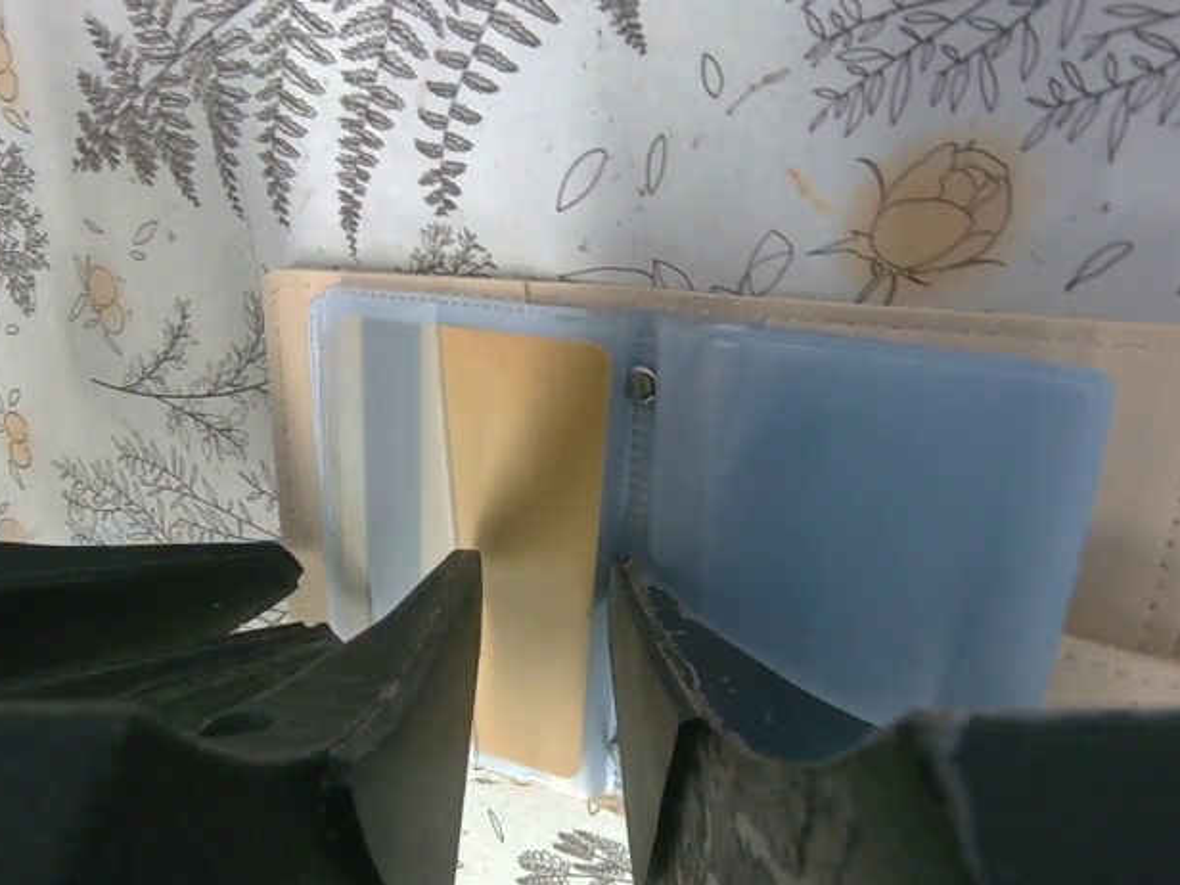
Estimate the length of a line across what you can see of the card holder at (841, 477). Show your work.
True size ~ 13.6 cm
Opposite edges: (324, 528), (1070, 587)
Apparent size = sqrt((1070 - 324)**2 + (587 - 528)**2) = 748 px
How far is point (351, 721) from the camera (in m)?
0.07
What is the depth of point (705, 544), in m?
0.14
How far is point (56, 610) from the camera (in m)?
0.14
